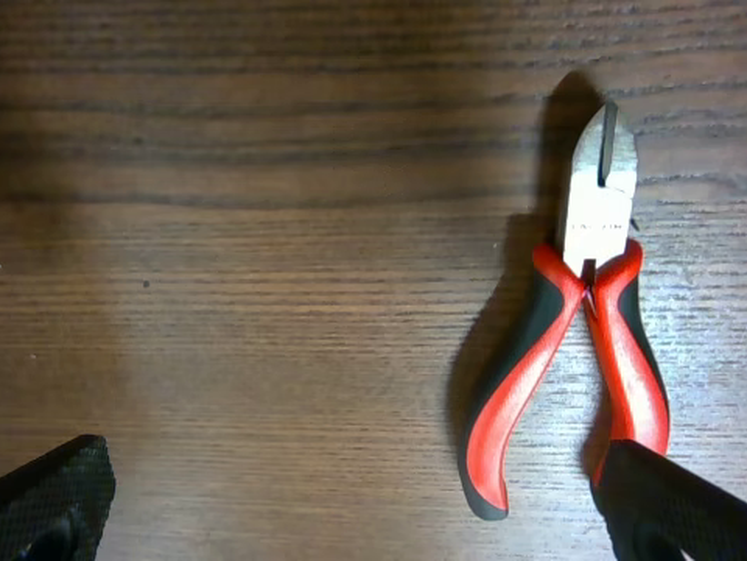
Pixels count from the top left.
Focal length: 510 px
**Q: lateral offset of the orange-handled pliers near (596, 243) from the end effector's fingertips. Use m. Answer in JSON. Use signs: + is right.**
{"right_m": 0.049}

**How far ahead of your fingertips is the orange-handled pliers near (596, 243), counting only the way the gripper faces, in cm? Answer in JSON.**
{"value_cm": 2.4}

